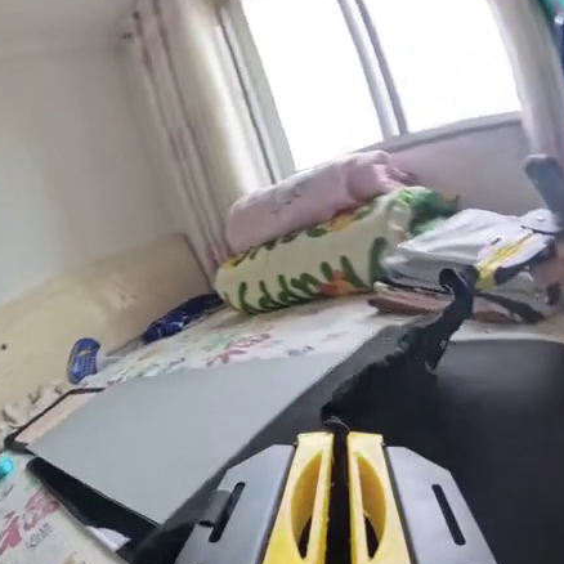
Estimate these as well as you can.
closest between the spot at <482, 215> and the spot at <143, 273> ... The spot at <482, 215>.
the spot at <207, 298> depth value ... 4.87m.
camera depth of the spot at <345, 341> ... 1.68m.
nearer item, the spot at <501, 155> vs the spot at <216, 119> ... The spot at <501, 155>.
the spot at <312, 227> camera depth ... 3.05m.
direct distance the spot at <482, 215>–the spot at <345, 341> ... 1.12m.
